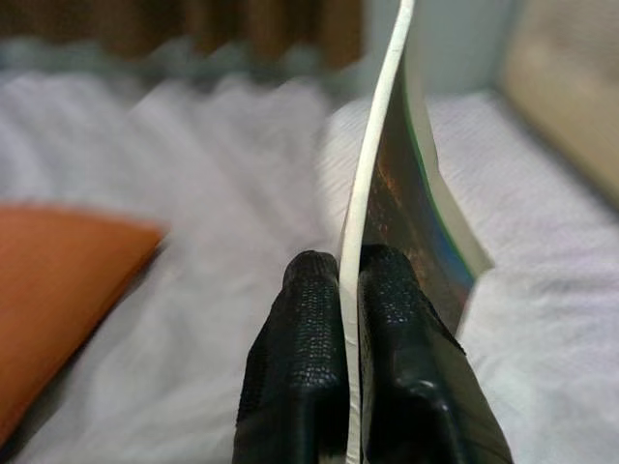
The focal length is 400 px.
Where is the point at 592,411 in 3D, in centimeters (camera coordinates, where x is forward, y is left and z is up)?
(38.3, -27.8, -18.1)

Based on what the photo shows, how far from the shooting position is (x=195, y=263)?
0.501 meters

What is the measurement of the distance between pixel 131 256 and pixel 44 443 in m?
0.199

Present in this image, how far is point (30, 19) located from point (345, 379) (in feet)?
3.519

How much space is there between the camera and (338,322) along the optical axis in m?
0.067

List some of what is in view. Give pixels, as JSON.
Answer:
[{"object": "thin book", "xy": [411, 207]}]

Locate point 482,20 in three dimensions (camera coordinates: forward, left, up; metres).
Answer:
(0.856, -0.376, 0.462)

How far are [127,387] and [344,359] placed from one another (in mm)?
369

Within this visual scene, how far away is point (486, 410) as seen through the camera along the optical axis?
6.2 cm

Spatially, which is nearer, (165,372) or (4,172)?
(165,372)

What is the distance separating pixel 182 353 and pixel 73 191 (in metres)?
0.368

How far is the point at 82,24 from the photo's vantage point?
2.719ft

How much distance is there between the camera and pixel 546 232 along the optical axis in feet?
1.889

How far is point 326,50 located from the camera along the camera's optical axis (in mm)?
803

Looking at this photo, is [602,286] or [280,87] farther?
[280,87]

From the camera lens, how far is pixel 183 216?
57.1cm

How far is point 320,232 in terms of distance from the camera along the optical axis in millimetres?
546

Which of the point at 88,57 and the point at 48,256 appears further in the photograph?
the point at 88,57
